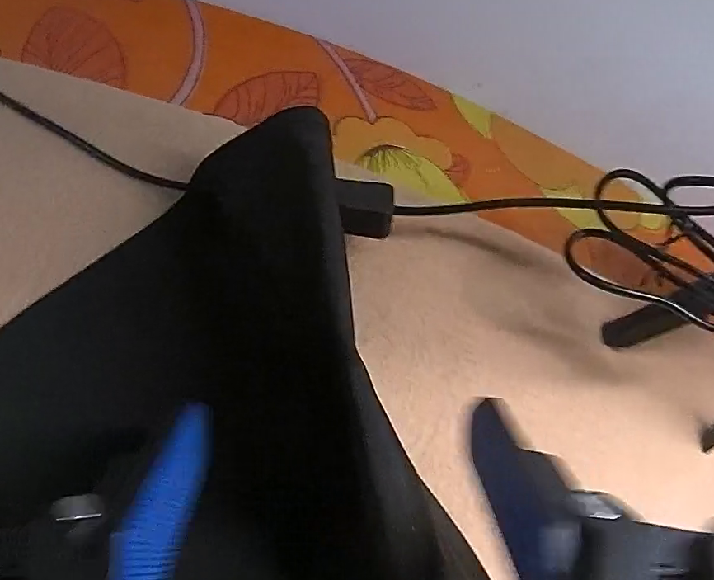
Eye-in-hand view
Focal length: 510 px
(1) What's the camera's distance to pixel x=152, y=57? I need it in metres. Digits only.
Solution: 0.20
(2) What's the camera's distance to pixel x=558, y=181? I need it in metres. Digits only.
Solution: 0.24
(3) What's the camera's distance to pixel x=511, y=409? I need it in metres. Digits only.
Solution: 0.17
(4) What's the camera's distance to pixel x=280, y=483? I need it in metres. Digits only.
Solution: 0.14
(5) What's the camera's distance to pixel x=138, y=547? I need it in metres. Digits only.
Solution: 0.07
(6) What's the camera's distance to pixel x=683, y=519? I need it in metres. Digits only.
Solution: 0.18
